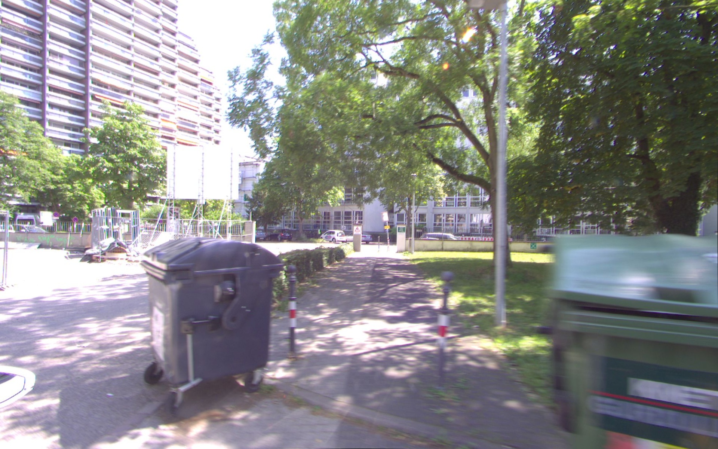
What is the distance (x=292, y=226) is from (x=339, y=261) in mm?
43764

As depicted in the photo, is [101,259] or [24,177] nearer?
[101,259]

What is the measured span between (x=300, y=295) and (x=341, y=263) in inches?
297

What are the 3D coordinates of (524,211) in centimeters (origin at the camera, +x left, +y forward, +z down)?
(-761, 1689, -88)

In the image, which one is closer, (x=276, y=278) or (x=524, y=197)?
(x=276, y=278)

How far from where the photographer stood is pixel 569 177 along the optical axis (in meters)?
14.3

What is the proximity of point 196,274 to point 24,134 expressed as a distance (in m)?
40.9

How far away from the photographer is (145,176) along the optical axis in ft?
96.1

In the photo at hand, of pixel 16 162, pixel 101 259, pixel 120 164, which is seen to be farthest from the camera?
pixel 16 162

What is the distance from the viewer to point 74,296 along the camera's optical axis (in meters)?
8.43

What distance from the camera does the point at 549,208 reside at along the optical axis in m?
14.5

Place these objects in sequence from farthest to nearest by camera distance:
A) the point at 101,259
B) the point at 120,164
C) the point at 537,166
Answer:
1. the point at 120,164
2. the point at 101,259
3. the point at 537,166

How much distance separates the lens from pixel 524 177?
15.9 m

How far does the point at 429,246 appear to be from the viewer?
25.0 metres

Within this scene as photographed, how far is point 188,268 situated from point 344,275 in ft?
26.0

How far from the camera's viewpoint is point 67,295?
8.70 m

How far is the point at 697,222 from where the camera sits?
13.1m

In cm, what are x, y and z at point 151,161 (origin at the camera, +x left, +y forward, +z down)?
(1642, 2897, -531)

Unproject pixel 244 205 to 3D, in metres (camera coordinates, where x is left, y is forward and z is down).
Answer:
(19.17, 61.41, -4.19)

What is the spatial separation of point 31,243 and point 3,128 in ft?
39.2

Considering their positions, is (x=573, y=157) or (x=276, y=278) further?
(x=573, y=157)

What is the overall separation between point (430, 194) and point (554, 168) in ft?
106

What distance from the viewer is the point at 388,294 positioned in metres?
7.90
